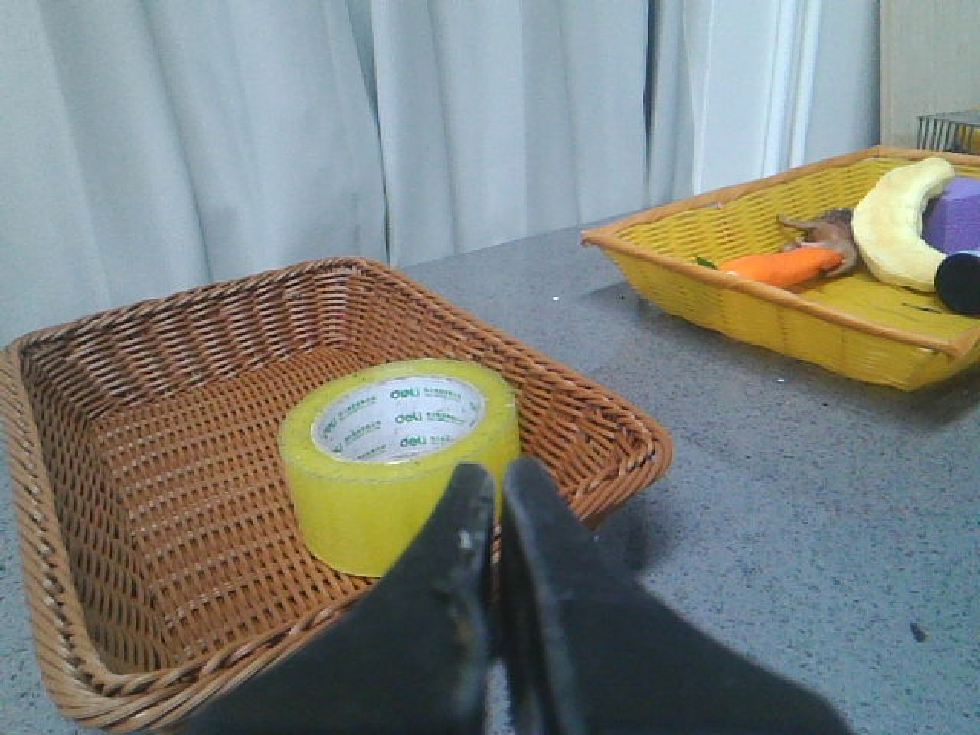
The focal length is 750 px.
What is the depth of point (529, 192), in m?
0.793
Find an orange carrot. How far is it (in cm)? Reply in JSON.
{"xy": [784, 268], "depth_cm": 57.3}
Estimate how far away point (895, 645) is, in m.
0.299
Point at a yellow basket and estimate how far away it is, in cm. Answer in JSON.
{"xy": [855, 325], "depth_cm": 41.9}
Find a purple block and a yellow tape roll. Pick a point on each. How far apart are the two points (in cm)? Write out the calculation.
Purple block: at (951, 218), depth ≈ 61.2 cm
Yellow tape roll: at (372, 444), depth ≈ 38.9 cm
Gap across the image ≈ 45.6 cm
Depth gap = 61.2 - 38.9 = 22.3 cm
Total distance = sqrt(gap across the image^2 + depth gap^2) = sqrt(45.6^2 + 22.3^2) = 50.8 cm
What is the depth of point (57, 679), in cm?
22.1
